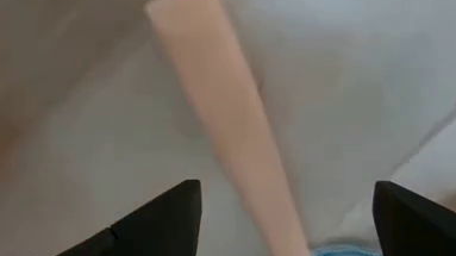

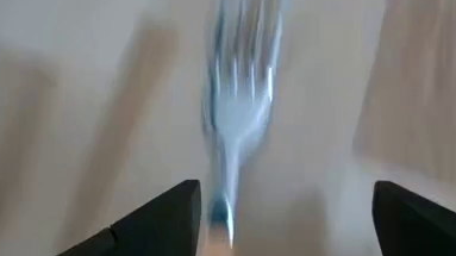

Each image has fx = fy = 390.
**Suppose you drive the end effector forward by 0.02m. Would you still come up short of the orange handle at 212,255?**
No.

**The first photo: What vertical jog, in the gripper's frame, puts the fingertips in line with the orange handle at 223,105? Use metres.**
up: 0.022

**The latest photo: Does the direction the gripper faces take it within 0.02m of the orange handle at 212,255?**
No.

